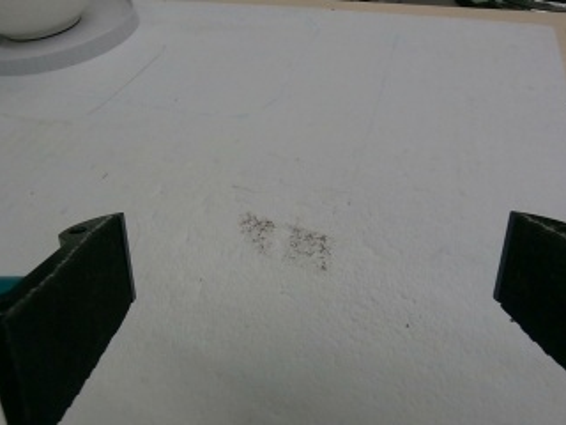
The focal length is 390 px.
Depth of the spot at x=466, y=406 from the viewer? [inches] 5.6 in.
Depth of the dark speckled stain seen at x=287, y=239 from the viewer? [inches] 7.7 in.
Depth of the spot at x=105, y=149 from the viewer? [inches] 10.1 in.
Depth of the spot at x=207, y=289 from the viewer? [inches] 7.1 in.
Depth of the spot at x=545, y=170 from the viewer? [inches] 8.7 in.
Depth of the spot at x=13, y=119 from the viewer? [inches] 11.3 in.
